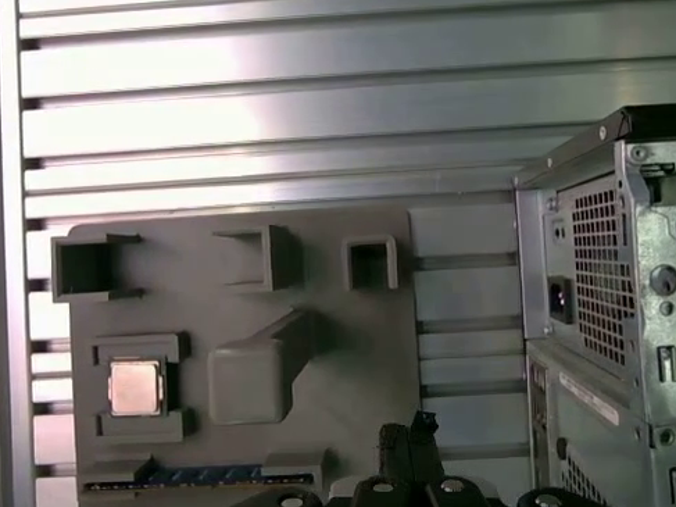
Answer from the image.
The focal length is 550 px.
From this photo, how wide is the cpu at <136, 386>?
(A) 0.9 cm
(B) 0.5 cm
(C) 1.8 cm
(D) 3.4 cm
D

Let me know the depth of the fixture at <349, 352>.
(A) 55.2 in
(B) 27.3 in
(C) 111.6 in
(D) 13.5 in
D

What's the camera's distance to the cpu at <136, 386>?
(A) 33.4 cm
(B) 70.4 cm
A

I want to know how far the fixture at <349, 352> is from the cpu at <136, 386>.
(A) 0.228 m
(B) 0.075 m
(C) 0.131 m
C

